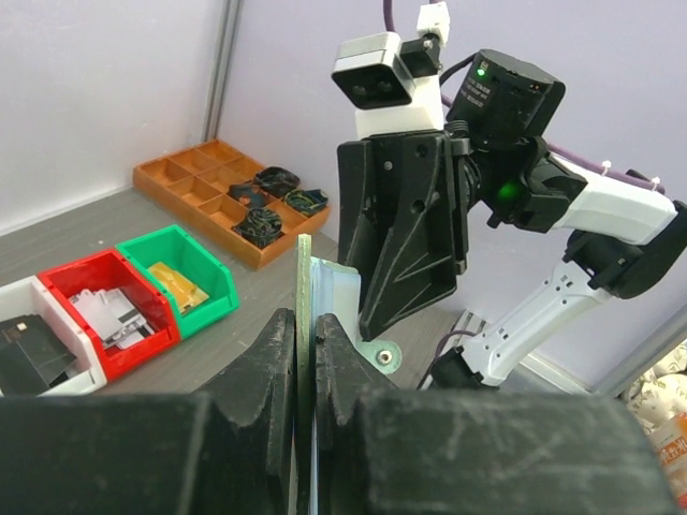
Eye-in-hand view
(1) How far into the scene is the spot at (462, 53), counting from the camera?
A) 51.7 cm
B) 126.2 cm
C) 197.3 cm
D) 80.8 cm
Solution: D) 80.8 cm
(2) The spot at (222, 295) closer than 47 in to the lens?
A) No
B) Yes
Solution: B) Yes
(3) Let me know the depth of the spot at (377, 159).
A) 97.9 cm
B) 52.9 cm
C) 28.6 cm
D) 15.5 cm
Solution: C) 28.6 cm
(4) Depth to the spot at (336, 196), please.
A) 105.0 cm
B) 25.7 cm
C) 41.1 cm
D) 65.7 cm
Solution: A) 105.0 cm
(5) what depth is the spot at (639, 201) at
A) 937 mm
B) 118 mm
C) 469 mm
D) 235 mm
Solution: C) 469 mm
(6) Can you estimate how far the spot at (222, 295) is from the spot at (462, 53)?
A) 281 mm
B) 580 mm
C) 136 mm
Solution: B) 580 mm
